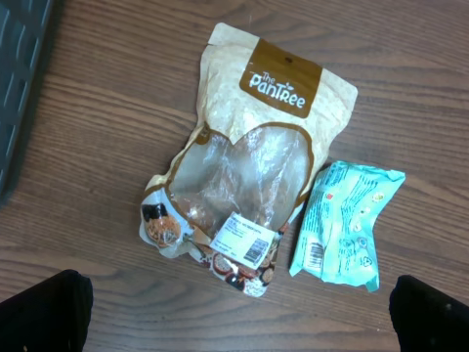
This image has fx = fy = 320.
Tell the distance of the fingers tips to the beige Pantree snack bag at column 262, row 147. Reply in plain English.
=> 0.195 meters in a straight line.
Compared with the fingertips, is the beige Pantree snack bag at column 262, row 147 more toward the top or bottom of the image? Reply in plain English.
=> The beige Pantree snack bag at column 262, row 147 is nearer the top of the image than the fingertips.
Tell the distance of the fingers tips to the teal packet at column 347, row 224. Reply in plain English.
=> 0.220 meters in a straight line.
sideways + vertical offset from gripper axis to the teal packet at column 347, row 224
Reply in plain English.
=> The sideways and vertical offset from the gripper's axis to the teal packet at column 347, row 224 is 0.100 meters right and 0.095 meters down.
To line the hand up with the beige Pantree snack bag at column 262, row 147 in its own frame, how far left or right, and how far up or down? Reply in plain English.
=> It's 0.021 meters right and 0.028 meters down in the gripper's frame.
